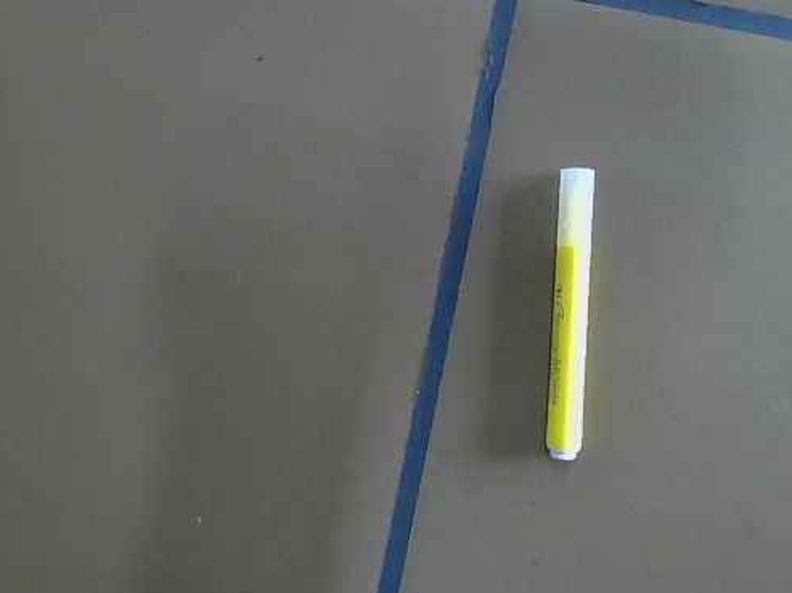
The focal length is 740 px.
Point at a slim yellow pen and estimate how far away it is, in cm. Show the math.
Position in the image: (569, 315)
Edges: (563, 460), (577, 168)
Apparent span = √((577 − 563)² + (460 − 168)²) = 292 px
Real span ≈ 13.4 cm
Distance from the camera = focal length × real span / apparent span = 740 × 13.4 / 292 = 34.0 cm
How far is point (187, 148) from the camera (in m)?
0.356
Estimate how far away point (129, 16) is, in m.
0.358
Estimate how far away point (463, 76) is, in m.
0.354
